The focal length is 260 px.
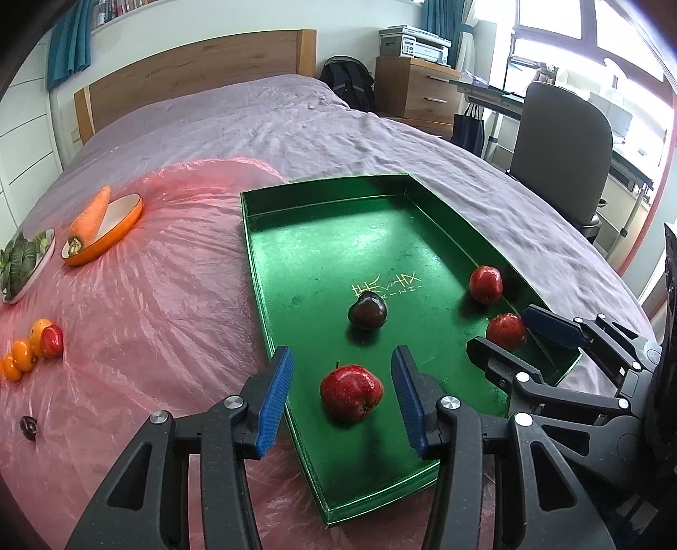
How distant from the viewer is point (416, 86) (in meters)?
1.177

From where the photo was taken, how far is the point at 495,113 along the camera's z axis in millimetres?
1213

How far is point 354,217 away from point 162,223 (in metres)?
0.245

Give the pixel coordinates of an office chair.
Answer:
[562,147]

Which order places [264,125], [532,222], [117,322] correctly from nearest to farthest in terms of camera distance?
1. [117,322]
2. [532,222]
3. [264,125]

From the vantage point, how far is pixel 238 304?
0.638ft

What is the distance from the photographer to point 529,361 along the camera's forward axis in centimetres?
17.0

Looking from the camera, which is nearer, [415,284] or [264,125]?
[415,284]

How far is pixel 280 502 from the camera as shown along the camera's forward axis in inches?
4.06

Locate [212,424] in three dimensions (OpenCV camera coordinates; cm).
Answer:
(-3.9, 4.2, 6.4)

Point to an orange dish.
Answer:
[113,241]

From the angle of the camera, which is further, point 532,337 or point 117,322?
point 532,337

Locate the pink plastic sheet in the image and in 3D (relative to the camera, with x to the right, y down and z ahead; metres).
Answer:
(169, 296), at (-0.146, 0.009, 0.189)

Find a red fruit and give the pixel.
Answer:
[52, 340]

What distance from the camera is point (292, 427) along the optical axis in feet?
0.365

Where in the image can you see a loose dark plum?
[28, 427]

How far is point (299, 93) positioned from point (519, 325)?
1271mm

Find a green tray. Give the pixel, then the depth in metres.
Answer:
(338, 237), 0.262 metres

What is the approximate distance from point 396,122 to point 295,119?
1.031ft

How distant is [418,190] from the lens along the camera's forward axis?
30.9cm

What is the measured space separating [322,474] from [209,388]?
87 mm

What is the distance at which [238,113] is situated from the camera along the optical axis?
2.516ft

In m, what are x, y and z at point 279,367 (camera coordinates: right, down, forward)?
(-0.025, 0.034, 0.104)
